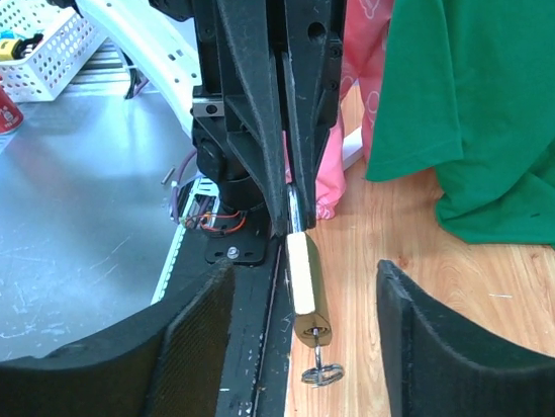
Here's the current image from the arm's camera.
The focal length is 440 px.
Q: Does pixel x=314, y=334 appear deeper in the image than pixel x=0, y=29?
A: no
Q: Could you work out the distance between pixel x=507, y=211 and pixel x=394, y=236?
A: 13 cm
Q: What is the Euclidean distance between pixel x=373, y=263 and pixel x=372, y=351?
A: 10 cm
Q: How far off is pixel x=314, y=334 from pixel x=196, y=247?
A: 40 cm
